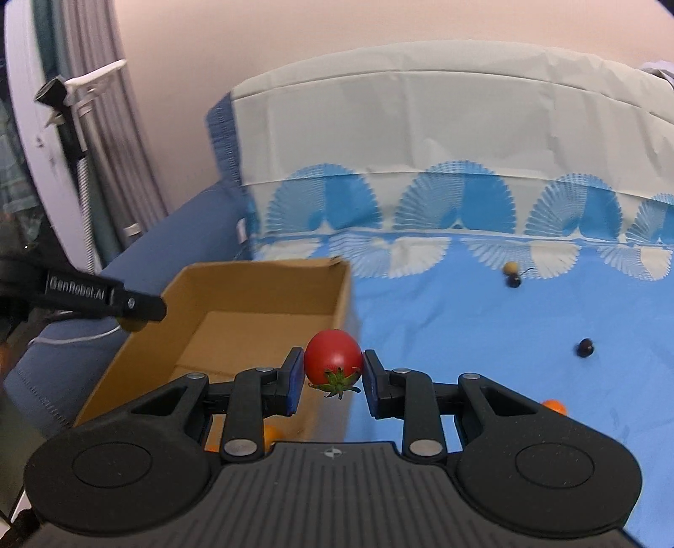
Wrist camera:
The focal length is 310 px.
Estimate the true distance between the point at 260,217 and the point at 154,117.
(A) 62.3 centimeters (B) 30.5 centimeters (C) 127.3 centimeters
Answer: A
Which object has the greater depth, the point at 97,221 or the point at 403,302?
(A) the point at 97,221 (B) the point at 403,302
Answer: A
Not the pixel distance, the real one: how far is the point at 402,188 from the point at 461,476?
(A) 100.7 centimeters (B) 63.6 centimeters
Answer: B
